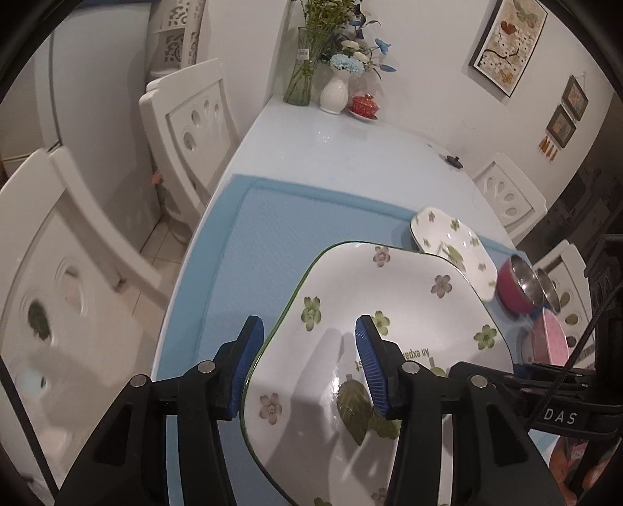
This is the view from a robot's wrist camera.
what is distance of the blue mat @ (296, 234) to the camera
Measure in cm. Tell me briefly.

29.5 centimetres from the camera.

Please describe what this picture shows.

A gripper with blue-tipped fingers is positioned at a large floral-patterned plate on a blue mat, on a white dining table surrounded by white chairs, with flower vases and other dishes nearby.

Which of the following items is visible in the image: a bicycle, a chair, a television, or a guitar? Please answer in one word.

Chair

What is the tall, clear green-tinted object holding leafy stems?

A glass vase

From where the camera stands, is the red lidded cup @ (364, 105) or the smaller matching plate @ (452, 245) closer? Answer in a sentence.

The smaller matching plate is in front.

